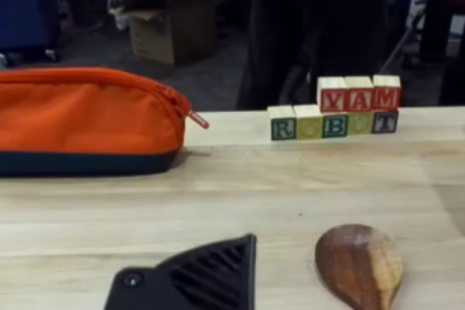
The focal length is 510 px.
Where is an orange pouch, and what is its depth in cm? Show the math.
Location: (55, 122)
Endpoints: (77, 68), (79, 174)
Size in the image = √((79 - 77)² + (174 - 68)²) = 106 px
Real size ≈ 10.6 cm
Depth = focal length · real size / size in the image = 510 · 10.6 / 106 = 51.0 cm
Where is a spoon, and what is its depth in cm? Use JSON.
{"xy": [356, 256], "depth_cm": 40.9}
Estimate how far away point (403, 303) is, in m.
0.392
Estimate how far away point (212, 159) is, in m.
0.565
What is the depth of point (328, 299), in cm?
39.6
